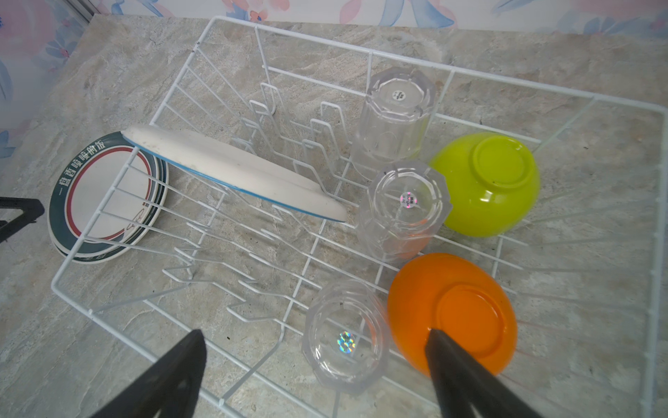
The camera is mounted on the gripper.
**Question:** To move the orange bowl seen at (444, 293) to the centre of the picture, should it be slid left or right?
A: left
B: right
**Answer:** A

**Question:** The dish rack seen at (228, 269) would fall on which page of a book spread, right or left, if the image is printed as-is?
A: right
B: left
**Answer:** B

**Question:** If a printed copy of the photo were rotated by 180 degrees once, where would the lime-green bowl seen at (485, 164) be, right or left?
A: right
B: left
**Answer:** B

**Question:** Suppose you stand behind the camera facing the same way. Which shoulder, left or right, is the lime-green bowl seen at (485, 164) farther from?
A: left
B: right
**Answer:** A

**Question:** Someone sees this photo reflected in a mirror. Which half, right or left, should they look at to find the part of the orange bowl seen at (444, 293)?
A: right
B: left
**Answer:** B

